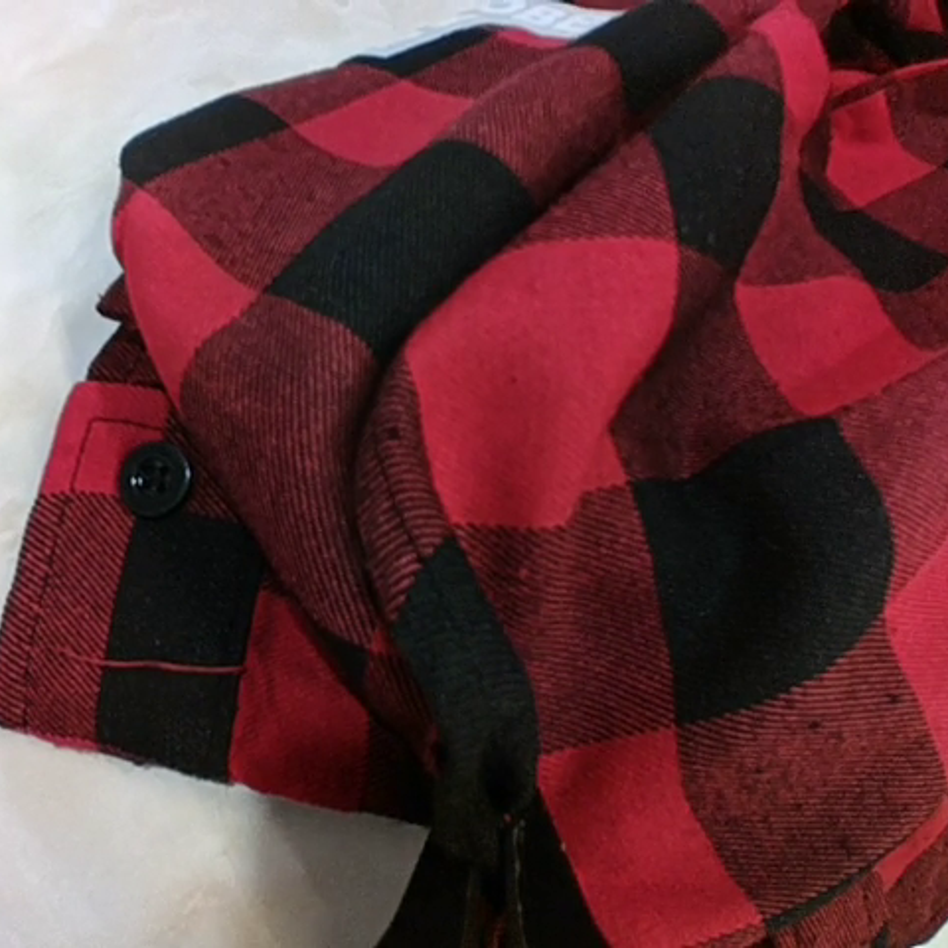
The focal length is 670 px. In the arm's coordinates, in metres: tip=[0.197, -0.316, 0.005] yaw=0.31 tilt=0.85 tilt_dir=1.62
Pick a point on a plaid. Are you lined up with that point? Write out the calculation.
Plaid: at (629, 662)
Where the gripper would land if it went straight down: (482, 808)
Offset right in the image ≈ 0.016 m
Offset up in the image ≈ 0.022 m
Image right, in the arm's axes = (cos(yaw), sin(yaw)) = (cos(0.31), sin(0.31)) = (0.952, 0.305)
Image up, in the arm's axes = (-sin(yaw), cos(yaw)) = (-0.305, 0.952)
Move = offset right * image right + offset up * image up = 0.016 * (0.952, 0.305) + 0.022 * (-0.305, 0.952) = (0.009, 0.026) m
Goal = tip + move = (0.197, -0.316) + (0.009, 0.026) = (0.206, -0.290) m
Distance to move = sqrt(0.009^2 + 0.026^2) = 0.028 m
Lined up (within 0.02 m)? 0.028 >= 0.02, so no
